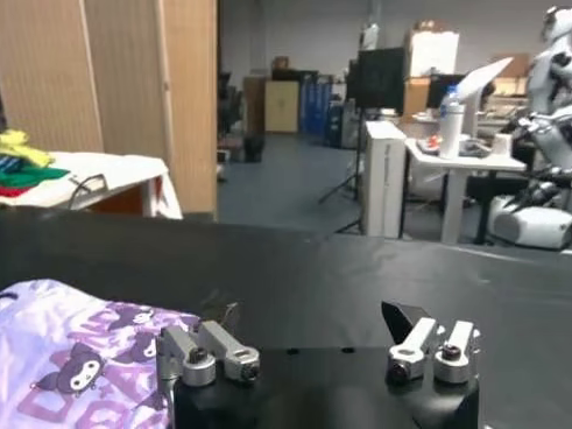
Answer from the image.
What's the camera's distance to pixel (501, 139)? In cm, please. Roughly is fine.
approximately 134 centimetres
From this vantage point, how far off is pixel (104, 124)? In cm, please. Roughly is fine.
approximately 248 centimetres
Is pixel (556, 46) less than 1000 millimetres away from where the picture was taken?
nope
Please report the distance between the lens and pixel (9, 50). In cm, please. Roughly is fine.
approximately 221 centimetres
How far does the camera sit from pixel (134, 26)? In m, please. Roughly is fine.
approximately 2.23 metres
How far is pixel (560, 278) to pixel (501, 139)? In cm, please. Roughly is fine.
approximately 94 centimetres
